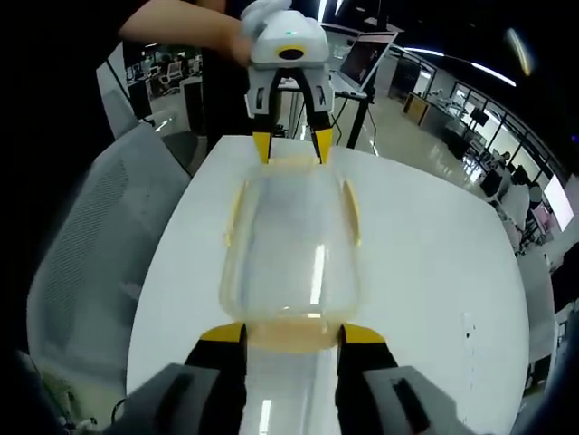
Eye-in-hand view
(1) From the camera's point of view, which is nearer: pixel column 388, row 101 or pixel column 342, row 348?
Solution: The closer one is pixel column 342, row 348.
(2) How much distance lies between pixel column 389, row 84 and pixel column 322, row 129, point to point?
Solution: It's about 631.0 centimeters.
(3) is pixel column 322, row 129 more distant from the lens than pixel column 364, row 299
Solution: no
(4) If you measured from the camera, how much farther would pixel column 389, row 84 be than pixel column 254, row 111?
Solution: It's 362.9 centimeters deeper.
